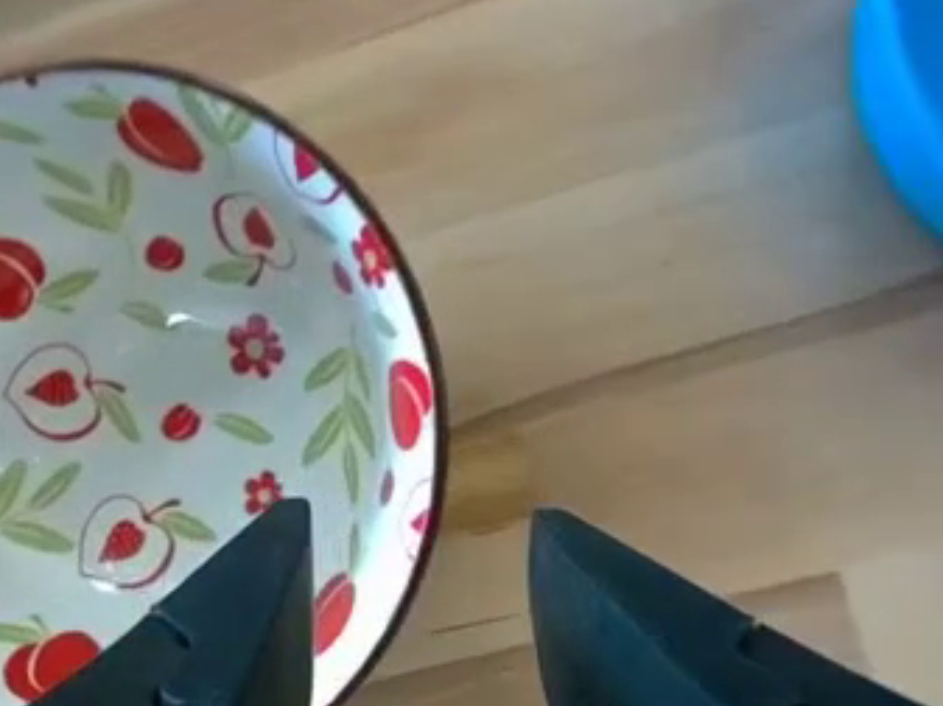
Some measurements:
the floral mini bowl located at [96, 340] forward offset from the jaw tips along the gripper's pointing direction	0.087 m.
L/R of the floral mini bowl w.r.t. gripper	Left.
